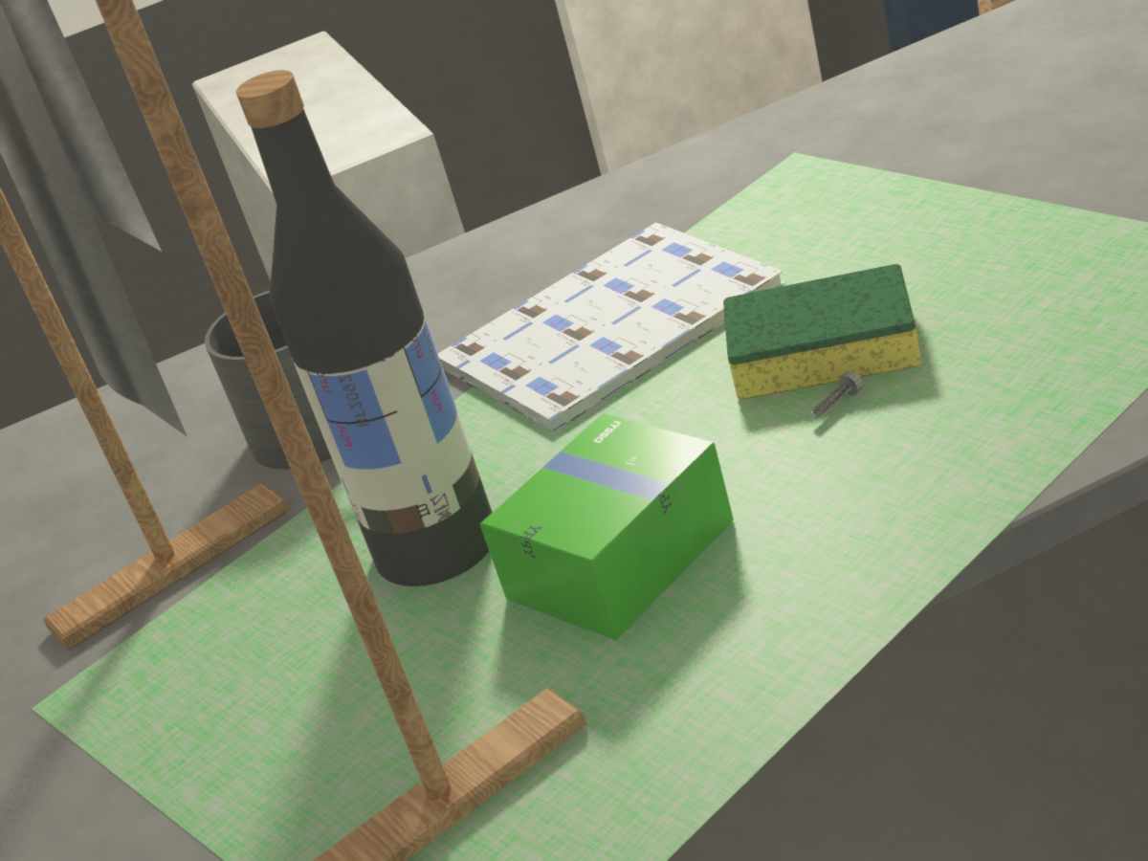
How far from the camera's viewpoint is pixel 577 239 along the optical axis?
1.316 metres

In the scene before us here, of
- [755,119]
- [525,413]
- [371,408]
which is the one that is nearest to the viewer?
[371,408]

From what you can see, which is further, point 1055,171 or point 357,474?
point 1055,171

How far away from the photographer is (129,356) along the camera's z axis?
0.835m

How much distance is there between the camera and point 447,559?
3.291ft

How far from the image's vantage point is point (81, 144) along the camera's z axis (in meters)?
0.796

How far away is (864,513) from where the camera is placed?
967mm

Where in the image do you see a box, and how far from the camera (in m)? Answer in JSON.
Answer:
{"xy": [608, 523], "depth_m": 0.922}

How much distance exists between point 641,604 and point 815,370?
21.6 centimetres

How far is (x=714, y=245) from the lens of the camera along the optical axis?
123.5cm

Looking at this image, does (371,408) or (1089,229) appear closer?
(371,408)

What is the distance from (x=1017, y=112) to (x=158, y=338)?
7.944 feet

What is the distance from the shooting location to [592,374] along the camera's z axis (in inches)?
44.67

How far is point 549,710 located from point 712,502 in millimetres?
161

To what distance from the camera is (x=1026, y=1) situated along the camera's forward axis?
4.815 ft

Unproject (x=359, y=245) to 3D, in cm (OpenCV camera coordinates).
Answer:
(-11.2, -9.6, 91.1)

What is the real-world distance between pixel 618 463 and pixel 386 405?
0.131 meters

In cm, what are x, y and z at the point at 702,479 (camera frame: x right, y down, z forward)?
(7.0, 2.7, 95.8)

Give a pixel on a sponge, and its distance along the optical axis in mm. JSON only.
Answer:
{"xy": [820, 331], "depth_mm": 1067}
